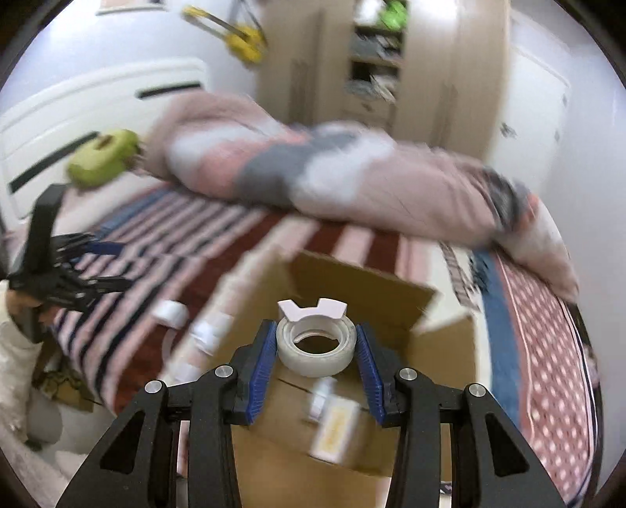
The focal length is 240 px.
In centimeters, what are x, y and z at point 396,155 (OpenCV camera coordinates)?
(29.7, -38.9, 74.7)

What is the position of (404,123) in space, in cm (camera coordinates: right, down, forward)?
(74.7, -116.0, 159.9)

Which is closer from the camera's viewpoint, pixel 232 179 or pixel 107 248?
pixel 107 248

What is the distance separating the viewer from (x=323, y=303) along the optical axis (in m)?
0.136

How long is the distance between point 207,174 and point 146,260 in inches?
12.32

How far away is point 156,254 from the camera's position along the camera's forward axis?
1.512ft

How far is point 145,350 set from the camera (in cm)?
29.8

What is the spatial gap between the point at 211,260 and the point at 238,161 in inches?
12.81

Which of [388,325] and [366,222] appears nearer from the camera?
[388,325]

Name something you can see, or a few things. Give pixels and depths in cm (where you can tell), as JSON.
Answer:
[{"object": "small carton", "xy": [335, 434], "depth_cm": 22.7}, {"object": "tape roll", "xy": [316, 348]}, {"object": "open box", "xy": [364, 297], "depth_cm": 21.8}]

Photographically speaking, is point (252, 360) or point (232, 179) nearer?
point (252, 360)

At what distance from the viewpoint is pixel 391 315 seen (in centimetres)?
22.3

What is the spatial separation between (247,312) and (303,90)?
86.16 inches

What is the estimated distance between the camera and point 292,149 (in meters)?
0.624

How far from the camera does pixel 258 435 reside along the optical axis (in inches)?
9.04

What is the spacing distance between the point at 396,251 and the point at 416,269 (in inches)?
2.58

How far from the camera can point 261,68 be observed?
163.7cm

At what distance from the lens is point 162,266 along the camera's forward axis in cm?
43.3
